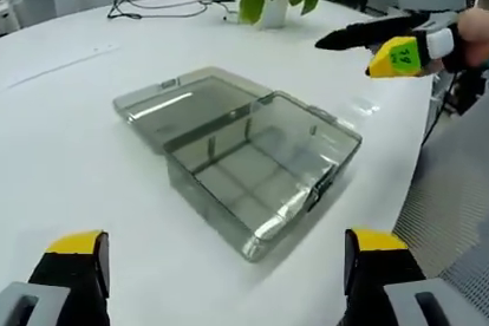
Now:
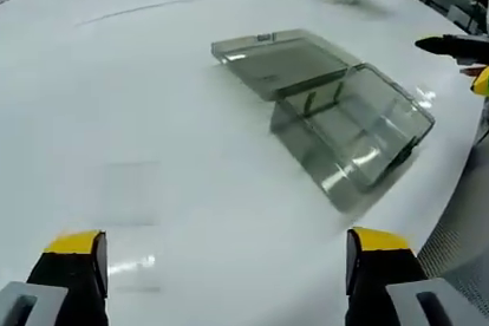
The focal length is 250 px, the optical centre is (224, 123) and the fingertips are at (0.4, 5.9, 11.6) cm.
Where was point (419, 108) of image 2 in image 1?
[343, 128]
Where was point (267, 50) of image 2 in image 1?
[170, 97]
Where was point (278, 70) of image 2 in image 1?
[176, 118]
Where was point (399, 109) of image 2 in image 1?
[320, 134]
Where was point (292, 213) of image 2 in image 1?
[197, 273]
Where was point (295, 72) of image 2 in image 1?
[197, 117]
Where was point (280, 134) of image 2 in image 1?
[180, 189]
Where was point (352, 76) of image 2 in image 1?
[259, 110]
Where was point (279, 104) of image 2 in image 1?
[170, 158]
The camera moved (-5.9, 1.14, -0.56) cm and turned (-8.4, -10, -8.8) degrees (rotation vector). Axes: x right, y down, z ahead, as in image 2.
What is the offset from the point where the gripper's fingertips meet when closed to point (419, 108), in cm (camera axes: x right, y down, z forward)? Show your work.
In image 1: (343, 128)
Lens distortion: too large to triangulate
Depth by eye ≈ 22.0 cm
Right of the camera ≈ 22.2 cm
Down from the camera ≈ -1.8 cm
Offset = (right, down, depth) − fingertips = (22.2, -1.8, 22.0) − (0.4, 5.9, 11.6) = (21.8, -7.7, 10.4) cm
Between the fingers? no
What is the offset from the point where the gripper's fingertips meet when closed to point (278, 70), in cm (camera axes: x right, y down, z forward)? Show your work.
In image 1: (176, 118)
Lens distortion: small
With the camera's turn undone = (176, 118) rotated by (8.4, 10, 8.8) degrees = (224, 77)
Shift in x = 224 − 278 = -54 px
Pixels from centre = 224 − 224 = 0 px
Depth = (focal length × move right − pixels from centre × move ahead) ÷ shift = (250 × (-5.9) − 0 × (-0.56)) ÷ (-54) = (-1475 − 0) ÷ (-54) = -1475 ÷ (-54) = 27.3 cm
Right of the camera ≈ 6.0 cm
Down from the camera ≈ -6.1 cm
Offset = (right, down, depth) − fingertips = (6.0, -6.1, 27.3) − (0.4, 5.9, 11.6) = (5.6, -12.0, 15.7) cm
Between the fingers? no
